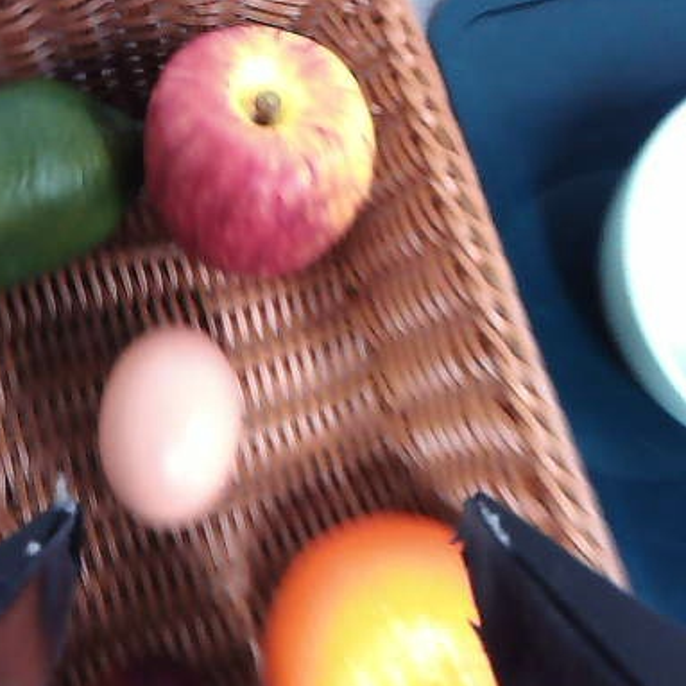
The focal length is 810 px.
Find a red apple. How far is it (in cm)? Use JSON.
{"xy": [258, 145], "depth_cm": 22.3}
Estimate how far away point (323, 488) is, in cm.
28.2
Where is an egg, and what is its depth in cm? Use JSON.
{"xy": [171, 425], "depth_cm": 24.0}
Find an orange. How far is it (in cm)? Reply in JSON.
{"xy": [387, 647], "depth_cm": 21.7}
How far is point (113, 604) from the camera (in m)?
0.266
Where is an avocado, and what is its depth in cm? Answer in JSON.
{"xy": [2, 183], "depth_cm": 22.9}
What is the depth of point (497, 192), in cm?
31.4
